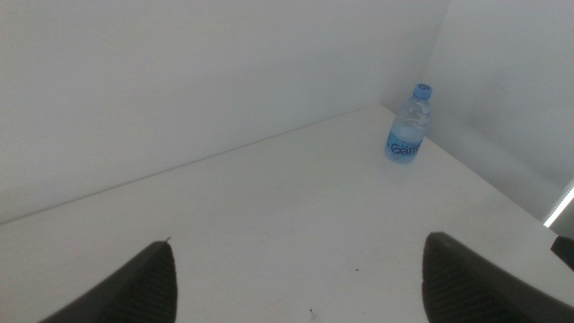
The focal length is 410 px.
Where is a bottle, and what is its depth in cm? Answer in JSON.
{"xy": [409, 126], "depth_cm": 76.1}
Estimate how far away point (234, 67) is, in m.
0.696
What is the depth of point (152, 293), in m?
0.101
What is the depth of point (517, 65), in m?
0.810
